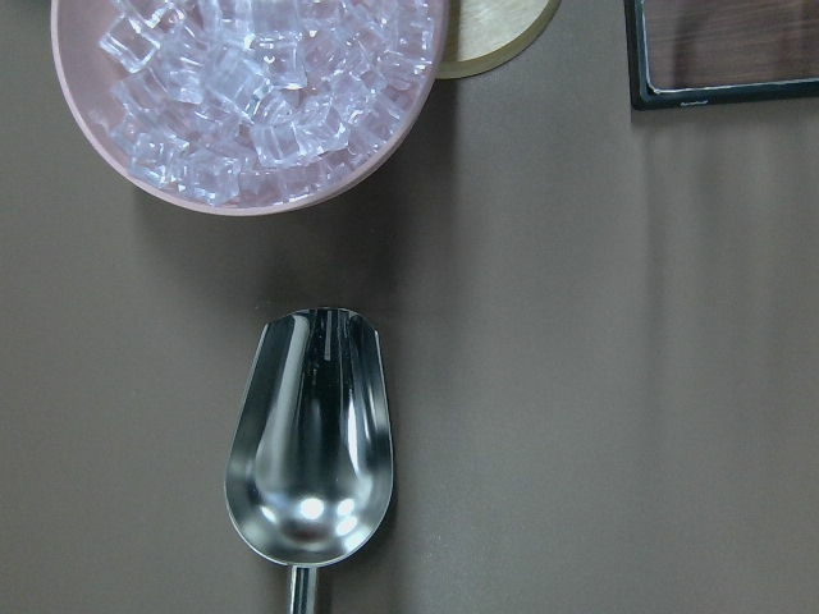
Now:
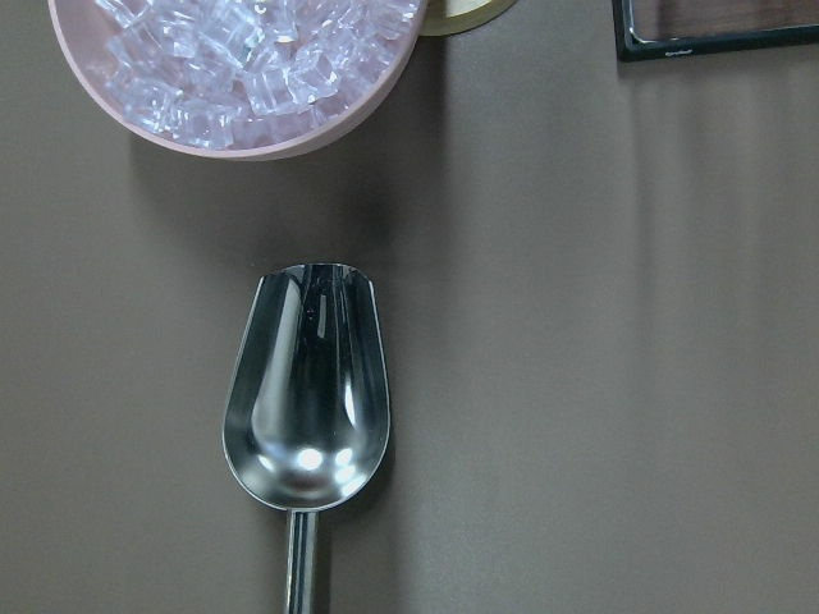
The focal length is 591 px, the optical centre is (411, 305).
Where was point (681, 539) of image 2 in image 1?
[684, 594]
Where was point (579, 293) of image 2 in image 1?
[586, 344]
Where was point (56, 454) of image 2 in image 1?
[56, 493]
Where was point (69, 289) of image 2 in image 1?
[71, 327]
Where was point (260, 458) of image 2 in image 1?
[262, 509]
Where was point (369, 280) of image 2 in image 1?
[374, 329]
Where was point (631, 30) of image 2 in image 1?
[646, 78]
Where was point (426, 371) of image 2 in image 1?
[431, 419]
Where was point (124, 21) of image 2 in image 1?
[130, 64]
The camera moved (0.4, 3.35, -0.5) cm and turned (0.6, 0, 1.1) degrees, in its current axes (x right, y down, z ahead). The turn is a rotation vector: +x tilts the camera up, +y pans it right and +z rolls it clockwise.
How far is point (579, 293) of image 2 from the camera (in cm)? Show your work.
In image 1: (586, 344)
Lens distortion: small
Without the rotation = (586, 344) rotated by (-0.6, 0, -1.1) degrees = (587, 347)
Shift in y = 347 - 293 = 54 px
Pixels from centre = 347 - 305 = 42 px
Depth = (focal length × move down - pixels from centre × move ahead) / shift = (591 × 3.35 - 42 × (-0.5)) / 54 = (1979.85 - (-21)) / 54 = 2000.85 / 54 = 37.1 cm
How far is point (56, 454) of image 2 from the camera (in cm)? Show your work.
In image 1: (56, 493)
Lens distortion: small
Without the rotation = (56, 493) rotated by (-0.6, 0, -1.1) degrees = (59, 507)
Shift in y = 507 - 454 = 53 px
Pixels from centre = 507 - 305 = 202 px
Depth = (focal length × move down - pixels from centre × move ahead) / shift = (591 × 3.35 - 202 × (-0.5)) / 53 = (1979.85 - (-101)) / 53 = 2080.85 / 53 = 39.3 cm
